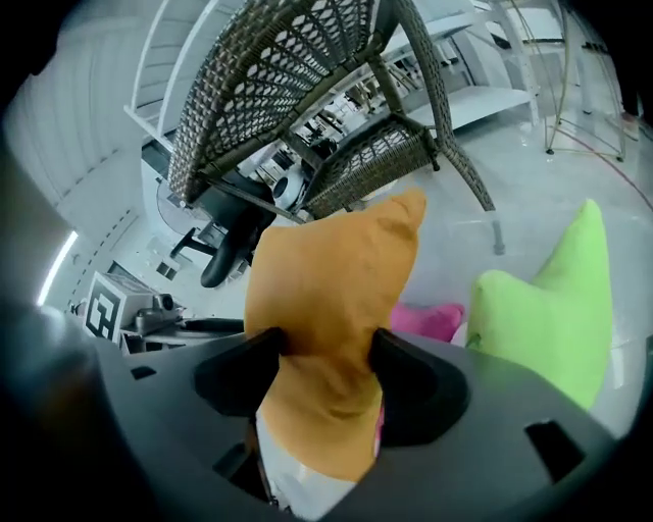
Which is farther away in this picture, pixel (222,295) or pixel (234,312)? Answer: Pixel (222,295).
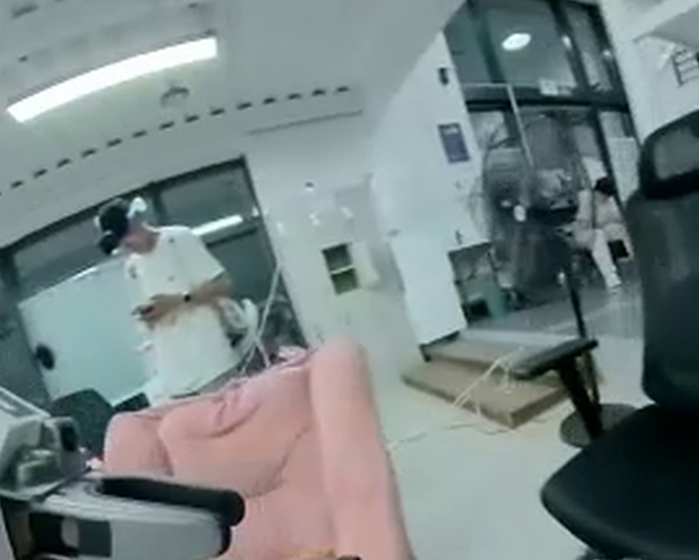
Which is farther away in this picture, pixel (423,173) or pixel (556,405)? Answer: Pixel (423,173).
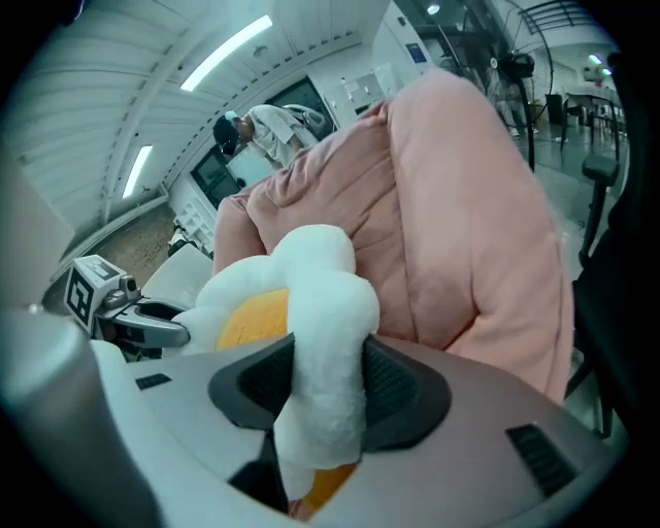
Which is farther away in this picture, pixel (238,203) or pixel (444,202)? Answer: Pixel (238,203).
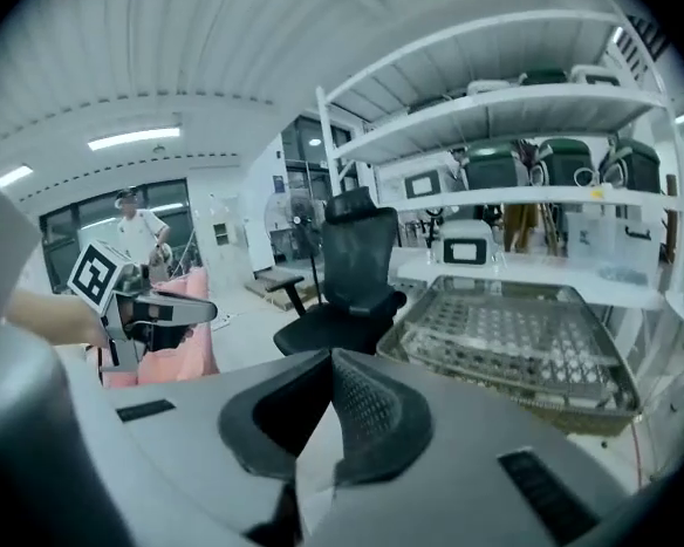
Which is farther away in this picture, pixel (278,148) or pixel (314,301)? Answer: Pixel (278,148).
